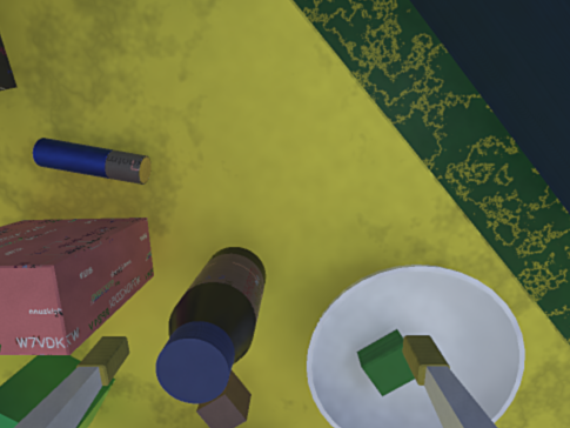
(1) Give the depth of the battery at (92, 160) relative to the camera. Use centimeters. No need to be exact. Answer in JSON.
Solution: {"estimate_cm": 20}
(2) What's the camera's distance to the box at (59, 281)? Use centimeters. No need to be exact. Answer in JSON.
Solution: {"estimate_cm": 14}
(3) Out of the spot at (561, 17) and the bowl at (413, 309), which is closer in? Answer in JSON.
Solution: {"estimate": "bowl at (413, 309)"}
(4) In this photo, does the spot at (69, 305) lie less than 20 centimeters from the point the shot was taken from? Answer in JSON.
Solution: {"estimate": true}
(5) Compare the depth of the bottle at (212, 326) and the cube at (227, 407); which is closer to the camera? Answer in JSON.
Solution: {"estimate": "bottle"}
